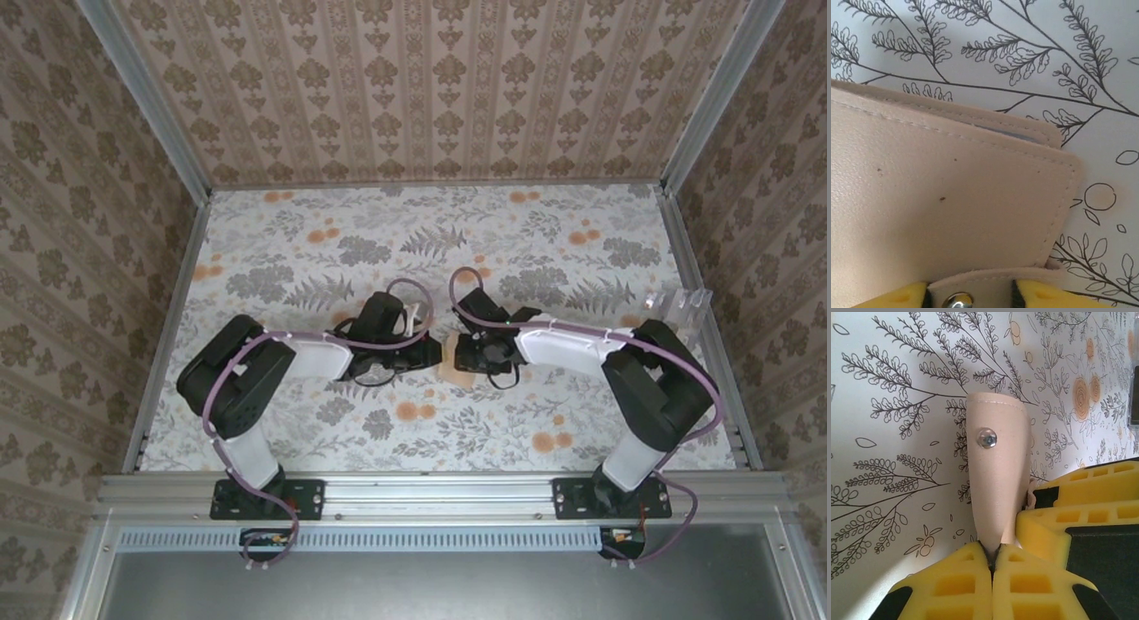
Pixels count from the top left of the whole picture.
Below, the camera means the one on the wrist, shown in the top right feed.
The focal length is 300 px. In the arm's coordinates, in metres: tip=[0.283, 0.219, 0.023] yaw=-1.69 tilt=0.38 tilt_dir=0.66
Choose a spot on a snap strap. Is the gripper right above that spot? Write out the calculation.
Snap strap: at (975, 300)
Where the gripper would land: (973, 294)
Gap right in the picture ≈ 0.002 m
Gap up in the picture ≈ 0.001 m
Picture right, in the arm's axes = (cos(yaw), sin(yaw)) = (cos(-1.69), sin(-1.69)) = (-0.119, -0.993)
Picture up, in the arm's axes = (-sin(yaw), cos(yaw)) = (0.993, -0.119)
Move = gap right * picture right + gap up * picture up = 0.002 * (-0.119, -0.993) + 0.001 * (0.993, -0.119) = (0.001, -0.002) m
Target = tip + move = (0.283, 0.219) + (0.001, -0.002) = (0.284, 0.217) m
Length of the move = sqrt(0.001^2 + (-0.002)^2) = 0.002 m
Lined up (within 0.02 m)? 0.002 < 0.02, so yes
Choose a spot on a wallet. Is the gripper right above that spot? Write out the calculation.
Wallet: at (913, 189)
Where the gripper would land: (973, 294)
Gap right in the picture ≈ -0.013 m
Gap up in the picture ≈ 0.036 m
Picture right, in the arm's axes = (cos(yaw), sin(yaw)) = (cos(-1.69), sin(-1.69)) = (-0.119, -0.993)
Picture up, in the arm's axes = (-sin(yaw), cos(yaw)) = (0.993, -0.119)
Move = gap right * picture right + gap up * picture up = -0.013 * (-0.119, -0.993) + 0.036 * (0.993, -0.119) = (0.037, 0.009) m
Target = tip + move = (0.283, 0.219) + (0.037, 0.009) = (0.320, 0.228) m
Length of the move = sqrt(0.037^2 + 0.009^2) = 0.038 m
Lined up (within 0.02 m)? 0.038 >= 0.02, so no
